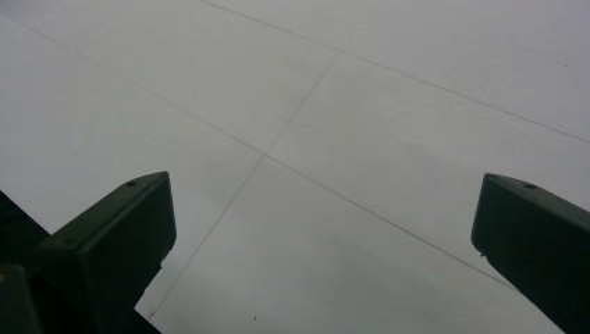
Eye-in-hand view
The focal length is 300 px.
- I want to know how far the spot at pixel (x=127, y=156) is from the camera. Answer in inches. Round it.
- 8 in.
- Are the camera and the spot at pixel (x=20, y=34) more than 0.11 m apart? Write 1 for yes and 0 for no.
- 1
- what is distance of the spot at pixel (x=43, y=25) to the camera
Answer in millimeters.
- Close to 266 mm.
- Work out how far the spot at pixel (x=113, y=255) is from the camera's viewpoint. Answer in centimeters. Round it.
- I'd say 7 cm.
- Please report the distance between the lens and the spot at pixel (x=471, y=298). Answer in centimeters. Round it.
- The camera is 14 cm from the spot at pixel (x=471, y=298).
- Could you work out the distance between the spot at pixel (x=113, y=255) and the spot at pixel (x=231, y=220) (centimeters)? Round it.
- My estimate is 11 cm.
